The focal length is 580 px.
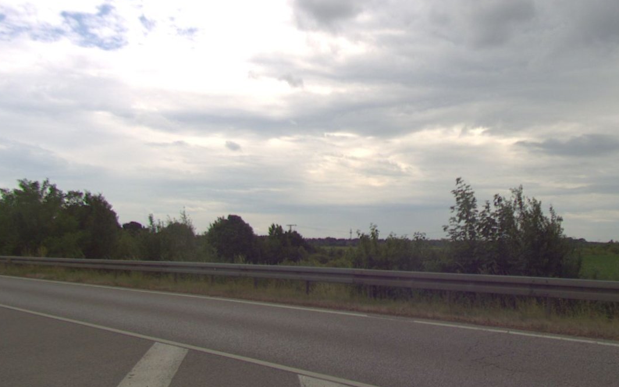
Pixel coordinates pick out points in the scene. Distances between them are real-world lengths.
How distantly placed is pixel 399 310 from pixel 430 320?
31.9 inches

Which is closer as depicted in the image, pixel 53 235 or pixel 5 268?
pixel 5 268

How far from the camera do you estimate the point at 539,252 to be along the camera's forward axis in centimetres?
1291

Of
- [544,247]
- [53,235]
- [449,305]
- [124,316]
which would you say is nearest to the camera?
[449,305]

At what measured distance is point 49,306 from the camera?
13.3m

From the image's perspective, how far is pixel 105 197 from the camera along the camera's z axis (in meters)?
37.8

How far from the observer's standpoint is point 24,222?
33805 millimetres

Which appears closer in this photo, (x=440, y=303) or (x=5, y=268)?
(x=440, y=303)

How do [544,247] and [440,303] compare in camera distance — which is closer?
[440,303]

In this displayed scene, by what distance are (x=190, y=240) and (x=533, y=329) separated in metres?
18.5

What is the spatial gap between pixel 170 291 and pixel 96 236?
75.5 feet

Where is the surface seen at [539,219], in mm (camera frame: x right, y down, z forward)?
(5356, 570, 13073)

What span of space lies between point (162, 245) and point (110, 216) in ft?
57.5

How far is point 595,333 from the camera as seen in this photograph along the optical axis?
7756 mm

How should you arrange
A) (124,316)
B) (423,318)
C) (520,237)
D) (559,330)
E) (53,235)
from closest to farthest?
1. (559,330)
2. (423,318)
3. (124,316)
4. (520,237)
5. (53,235)

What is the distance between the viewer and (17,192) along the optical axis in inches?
1443

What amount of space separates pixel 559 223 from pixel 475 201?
210cm

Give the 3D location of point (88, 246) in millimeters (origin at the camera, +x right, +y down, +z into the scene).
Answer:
(-13278, 3184, 36530)

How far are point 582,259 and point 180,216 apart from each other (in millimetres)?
17021

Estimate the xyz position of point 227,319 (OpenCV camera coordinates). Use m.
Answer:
(-1.45, 2.19, 10.47)

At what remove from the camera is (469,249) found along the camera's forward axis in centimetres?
1279

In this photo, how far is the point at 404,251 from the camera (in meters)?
13.9

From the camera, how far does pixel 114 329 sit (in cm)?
966
